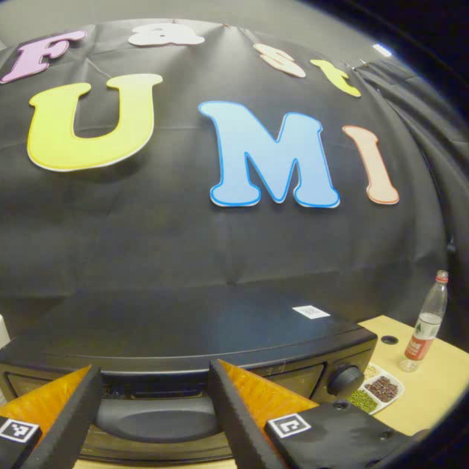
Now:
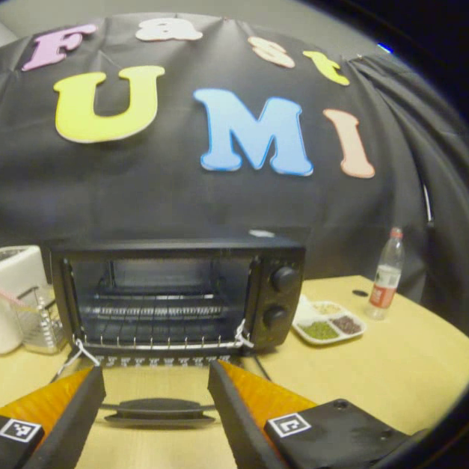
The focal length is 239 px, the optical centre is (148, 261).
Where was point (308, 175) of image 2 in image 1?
[335, 207]
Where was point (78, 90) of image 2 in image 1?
[57, 104]
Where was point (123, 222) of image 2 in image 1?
[112, 277]
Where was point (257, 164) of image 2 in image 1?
[279, 197]
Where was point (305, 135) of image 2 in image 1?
[329, 157]
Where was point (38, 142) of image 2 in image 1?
[9, 170]
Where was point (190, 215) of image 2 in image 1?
[198, 267]
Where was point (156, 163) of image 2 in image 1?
[154, 198]
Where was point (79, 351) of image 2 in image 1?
out of view
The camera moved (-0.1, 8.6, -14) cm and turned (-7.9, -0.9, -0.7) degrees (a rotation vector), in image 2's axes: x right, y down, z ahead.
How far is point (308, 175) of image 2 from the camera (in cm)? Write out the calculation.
Same point in image 1: (335, 207)
Lens distortion: too large to triangulate
Depth ≈ 56.4 cm
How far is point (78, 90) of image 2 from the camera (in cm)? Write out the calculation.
Same point in image 1: (57, 104)
Lens distortion: too large to triangulate
Depth ≈ 53.6 cm
